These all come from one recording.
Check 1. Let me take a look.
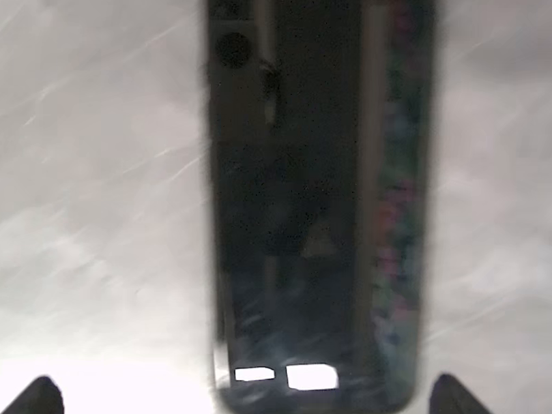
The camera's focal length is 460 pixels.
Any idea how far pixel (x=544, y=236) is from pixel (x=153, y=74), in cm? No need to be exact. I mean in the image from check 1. 15 cm
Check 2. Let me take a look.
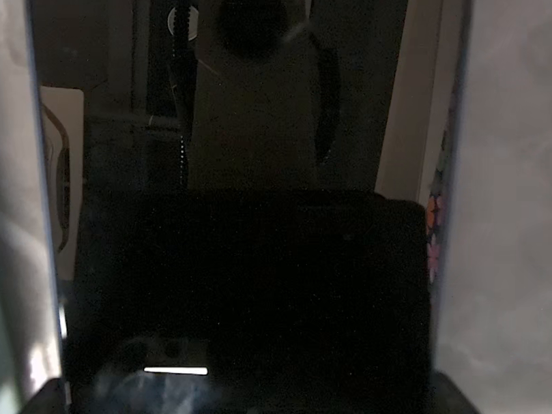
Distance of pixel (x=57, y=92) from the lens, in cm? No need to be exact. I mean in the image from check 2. 7 cm
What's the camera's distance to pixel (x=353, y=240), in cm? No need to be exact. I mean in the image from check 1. 16 cm
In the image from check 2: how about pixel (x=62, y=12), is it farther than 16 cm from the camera no
